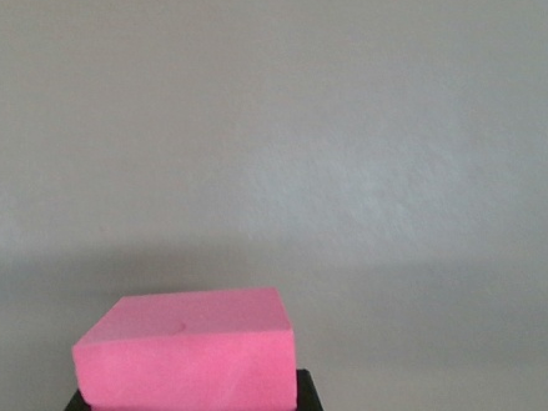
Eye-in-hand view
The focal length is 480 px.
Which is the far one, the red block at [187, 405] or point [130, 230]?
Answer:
point [130, 230]
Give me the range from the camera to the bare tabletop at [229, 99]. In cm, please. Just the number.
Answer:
32.1
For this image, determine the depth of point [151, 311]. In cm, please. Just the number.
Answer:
15.4
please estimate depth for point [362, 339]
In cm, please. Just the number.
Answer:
31.7
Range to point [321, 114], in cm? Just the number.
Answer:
32.2
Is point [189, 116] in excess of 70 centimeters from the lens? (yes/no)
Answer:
no
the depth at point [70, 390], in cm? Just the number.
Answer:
30.9
